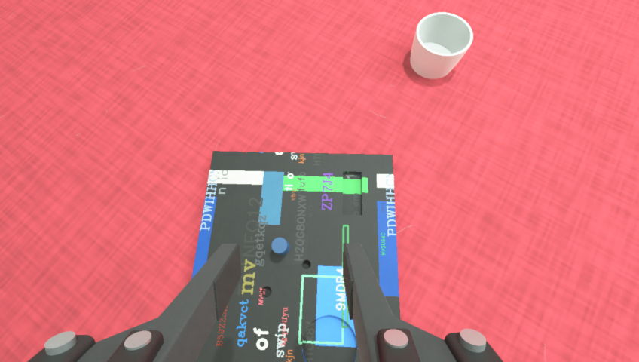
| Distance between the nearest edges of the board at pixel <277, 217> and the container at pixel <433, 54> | 0.090 meters |
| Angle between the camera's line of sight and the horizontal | 71° |
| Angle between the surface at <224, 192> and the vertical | 90° |
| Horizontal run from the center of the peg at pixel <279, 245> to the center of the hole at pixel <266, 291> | 0.033 meters |
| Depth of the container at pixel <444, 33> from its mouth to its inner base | 0.030 meters |
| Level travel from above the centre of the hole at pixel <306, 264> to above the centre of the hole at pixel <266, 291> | 0.035 meters |
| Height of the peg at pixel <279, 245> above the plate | 0.016 meters |
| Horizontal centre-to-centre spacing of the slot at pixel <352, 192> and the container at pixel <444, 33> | 0.159 meters |
